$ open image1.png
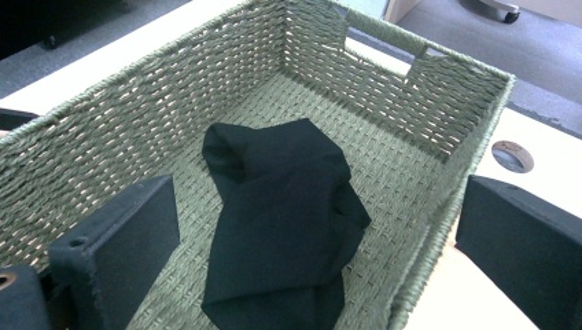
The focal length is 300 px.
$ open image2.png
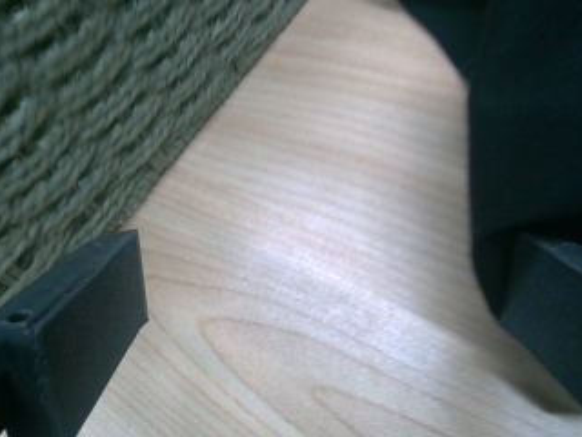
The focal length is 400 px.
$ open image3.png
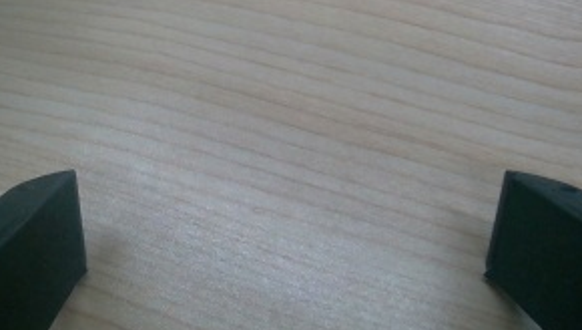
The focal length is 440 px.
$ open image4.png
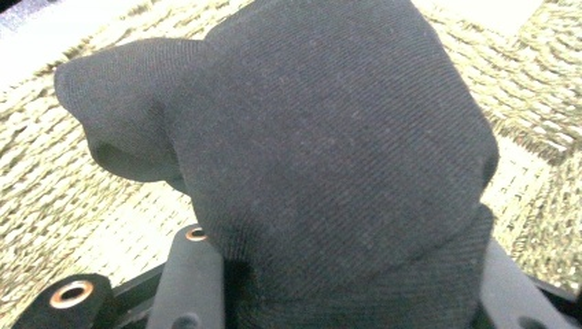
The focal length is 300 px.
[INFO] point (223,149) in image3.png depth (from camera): 111 mm
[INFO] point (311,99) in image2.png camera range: 161 mm
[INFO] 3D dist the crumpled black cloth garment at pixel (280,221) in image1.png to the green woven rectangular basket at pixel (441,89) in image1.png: 216 mm
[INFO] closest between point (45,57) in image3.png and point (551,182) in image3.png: point (551,182) in image3.png
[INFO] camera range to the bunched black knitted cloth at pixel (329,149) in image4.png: 61 mm
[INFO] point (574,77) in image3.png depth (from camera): 130 mm
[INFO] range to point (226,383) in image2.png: 115 mm
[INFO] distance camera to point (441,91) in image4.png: 62 mm
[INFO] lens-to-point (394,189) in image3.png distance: 110 mm
